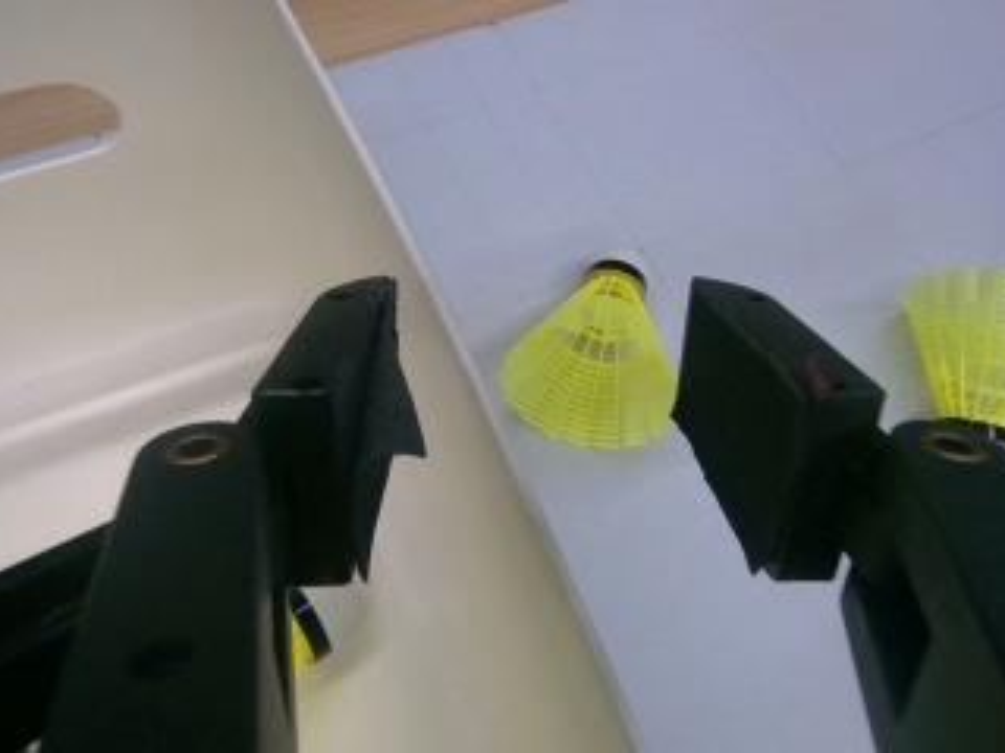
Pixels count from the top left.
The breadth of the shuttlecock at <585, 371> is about 0.060 metres.
